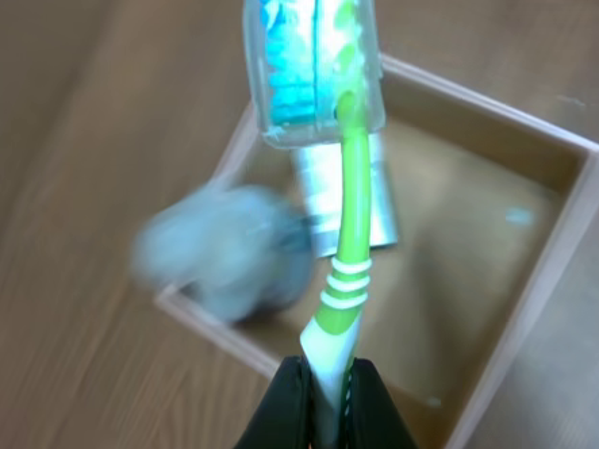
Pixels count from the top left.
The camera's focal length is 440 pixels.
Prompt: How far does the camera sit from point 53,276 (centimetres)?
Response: 43.2 centimetres or so.

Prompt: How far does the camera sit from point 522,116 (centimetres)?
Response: 22.3 centimetres or so.

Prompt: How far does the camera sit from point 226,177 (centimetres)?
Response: 27.4 centimetres or so.

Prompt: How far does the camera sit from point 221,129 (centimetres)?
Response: 39.2 centimetres or so.

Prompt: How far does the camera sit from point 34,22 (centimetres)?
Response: 47.1 centimetres or so.

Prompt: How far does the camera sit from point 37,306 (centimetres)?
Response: 43.4 centimetres or so.

